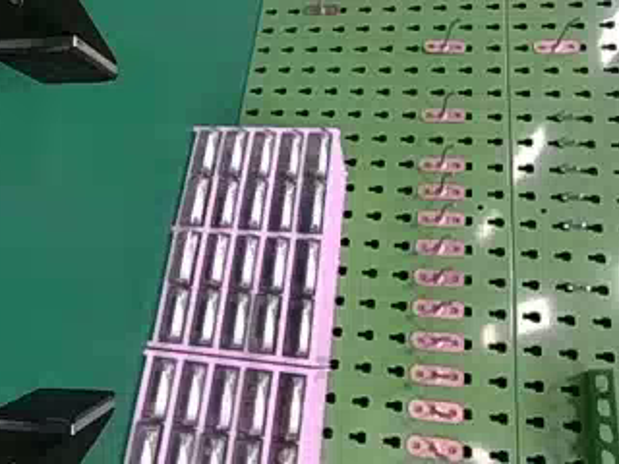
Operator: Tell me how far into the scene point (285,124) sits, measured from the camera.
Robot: 0.795 m
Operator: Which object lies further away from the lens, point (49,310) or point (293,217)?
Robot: point (293,217)
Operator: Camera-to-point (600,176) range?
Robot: 0.668 m
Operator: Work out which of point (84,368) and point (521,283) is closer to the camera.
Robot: point (84,368)
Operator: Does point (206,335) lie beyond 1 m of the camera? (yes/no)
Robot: no
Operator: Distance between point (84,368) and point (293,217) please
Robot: 0.300 m
